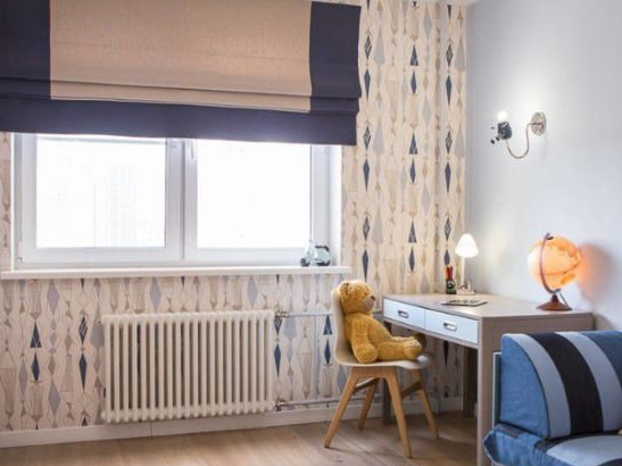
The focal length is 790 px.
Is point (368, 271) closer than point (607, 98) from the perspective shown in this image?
No

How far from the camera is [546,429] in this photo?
2.53 m

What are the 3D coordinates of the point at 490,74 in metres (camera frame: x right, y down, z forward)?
(1.03, -0.91, 4.50)

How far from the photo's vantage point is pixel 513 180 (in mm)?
4274

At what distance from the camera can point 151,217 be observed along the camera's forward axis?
4382 mm

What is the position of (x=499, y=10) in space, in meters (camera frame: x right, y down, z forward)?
(1.06, -1.25, 4.41)

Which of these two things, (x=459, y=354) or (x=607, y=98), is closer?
(x=607, y=98)

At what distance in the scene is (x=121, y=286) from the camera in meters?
4.20

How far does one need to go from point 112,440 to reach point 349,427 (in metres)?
1.26

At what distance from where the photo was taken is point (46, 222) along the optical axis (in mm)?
4217

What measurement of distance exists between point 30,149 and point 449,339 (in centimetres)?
234

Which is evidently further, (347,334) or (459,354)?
(459,354)

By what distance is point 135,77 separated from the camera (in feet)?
13.5

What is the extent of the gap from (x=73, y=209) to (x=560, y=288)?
99.1 inches

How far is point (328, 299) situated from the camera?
4549mm

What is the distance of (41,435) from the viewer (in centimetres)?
409

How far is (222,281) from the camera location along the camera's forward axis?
4365 millimetres

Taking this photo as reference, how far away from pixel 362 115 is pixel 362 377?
1.53 metres

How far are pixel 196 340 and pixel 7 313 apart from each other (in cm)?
93

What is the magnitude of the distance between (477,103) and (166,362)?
2.30 meters

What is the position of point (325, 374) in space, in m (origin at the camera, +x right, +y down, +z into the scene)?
(0.09, 0.82, 4.55)
